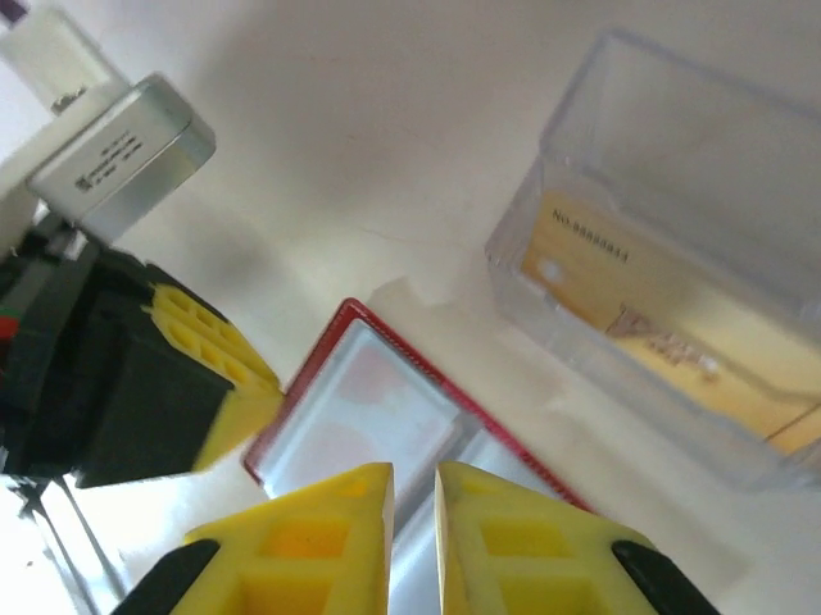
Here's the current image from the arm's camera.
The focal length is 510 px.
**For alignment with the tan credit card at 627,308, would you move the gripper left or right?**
Right.

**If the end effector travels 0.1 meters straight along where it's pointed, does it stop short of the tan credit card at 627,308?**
Nope.

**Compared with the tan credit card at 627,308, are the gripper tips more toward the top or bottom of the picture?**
Bottom.

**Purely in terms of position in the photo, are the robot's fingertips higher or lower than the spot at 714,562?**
Higher.

